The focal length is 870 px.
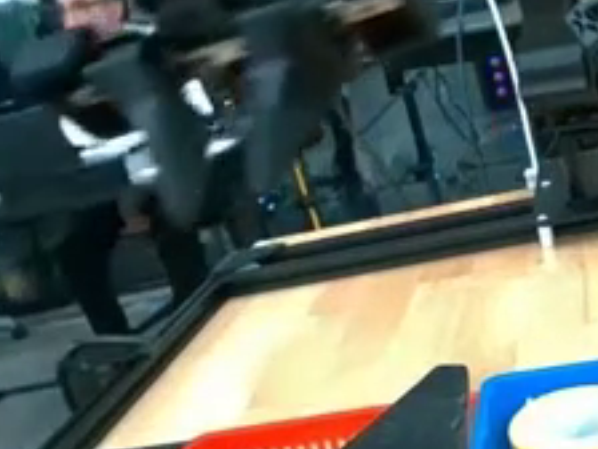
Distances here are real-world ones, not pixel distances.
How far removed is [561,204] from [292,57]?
0.437 m

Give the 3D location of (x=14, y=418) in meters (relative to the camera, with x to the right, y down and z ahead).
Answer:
(-0.934, 0.655, 3.100)

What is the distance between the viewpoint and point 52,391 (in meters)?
3.219

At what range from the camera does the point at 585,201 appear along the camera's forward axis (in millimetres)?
732

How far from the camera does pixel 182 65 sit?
1.337ft

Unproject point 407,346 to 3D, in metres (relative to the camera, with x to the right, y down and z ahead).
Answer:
(0.079, 0.087, 0.612)

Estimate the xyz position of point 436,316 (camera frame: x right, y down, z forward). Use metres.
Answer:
(0.106, 0.070, 0.651)

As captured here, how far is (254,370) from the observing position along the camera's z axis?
0.659m

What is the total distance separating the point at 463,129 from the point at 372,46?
9.351 feet

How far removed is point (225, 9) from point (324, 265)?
45.0 cm

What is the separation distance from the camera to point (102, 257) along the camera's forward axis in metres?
2.756

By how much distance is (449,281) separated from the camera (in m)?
0.713

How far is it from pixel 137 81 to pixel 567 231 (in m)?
0.458

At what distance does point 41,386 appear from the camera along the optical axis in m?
3.303

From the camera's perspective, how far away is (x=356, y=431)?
415 mm

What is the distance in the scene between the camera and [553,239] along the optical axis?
2.416 feet
